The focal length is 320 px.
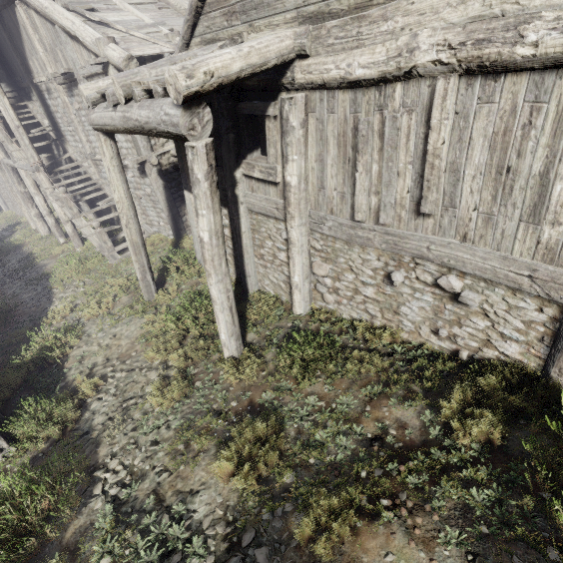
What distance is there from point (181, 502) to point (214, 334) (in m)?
3.73

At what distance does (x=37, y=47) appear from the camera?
12.8m

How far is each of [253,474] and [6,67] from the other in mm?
21064

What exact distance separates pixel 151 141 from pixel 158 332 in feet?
23.9

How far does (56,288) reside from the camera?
12.8 meters

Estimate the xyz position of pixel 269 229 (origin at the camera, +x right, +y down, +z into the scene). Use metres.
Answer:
(-0.29, -1.26, 7.79)

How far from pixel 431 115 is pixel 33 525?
26.5 feet

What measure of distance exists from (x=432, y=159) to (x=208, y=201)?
3.33 meters

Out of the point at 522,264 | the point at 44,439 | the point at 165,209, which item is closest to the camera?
the point at 522,264

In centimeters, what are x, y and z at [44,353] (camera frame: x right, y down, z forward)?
(-663, 205, 914)

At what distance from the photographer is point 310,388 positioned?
5521mm

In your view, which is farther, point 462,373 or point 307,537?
point 462,373

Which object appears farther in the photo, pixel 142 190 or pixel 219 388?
pixel 142 190

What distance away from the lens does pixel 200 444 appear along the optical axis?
5091mm

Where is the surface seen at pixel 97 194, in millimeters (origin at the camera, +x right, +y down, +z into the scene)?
(-8191, -3868, 14683)

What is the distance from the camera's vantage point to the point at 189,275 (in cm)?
1063

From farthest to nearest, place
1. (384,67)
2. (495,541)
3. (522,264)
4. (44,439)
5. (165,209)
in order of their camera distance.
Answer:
(165,209) > (44,439) > (384,67) > (522,264) > (495,541)

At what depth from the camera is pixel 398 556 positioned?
9.86ft

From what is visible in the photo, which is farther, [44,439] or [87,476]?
[44,439]

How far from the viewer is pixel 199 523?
406 centimetres

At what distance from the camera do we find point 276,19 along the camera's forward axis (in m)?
5.54

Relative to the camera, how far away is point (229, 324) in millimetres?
6366

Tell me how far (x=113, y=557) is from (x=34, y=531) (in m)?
1.46
